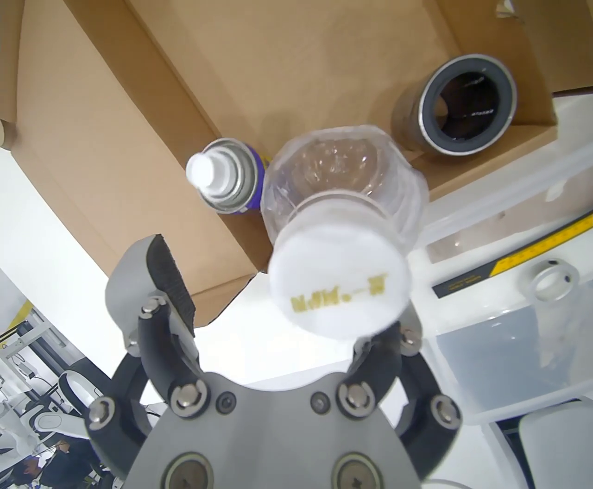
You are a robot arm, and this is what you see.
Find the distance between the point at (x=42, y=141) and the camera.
~233 mm

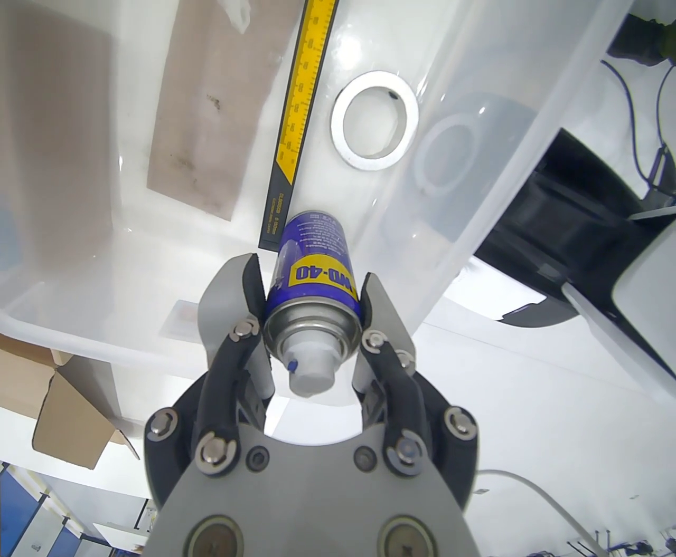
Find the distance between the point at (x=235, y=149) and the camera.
~156 mm

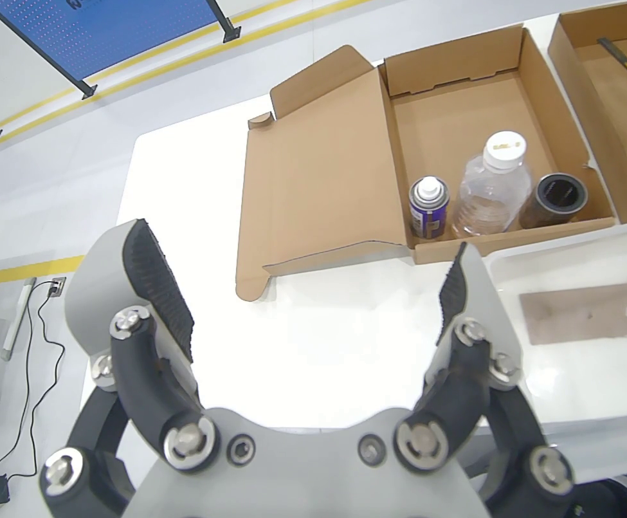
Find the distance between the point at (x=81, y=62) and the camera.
~2315 mm

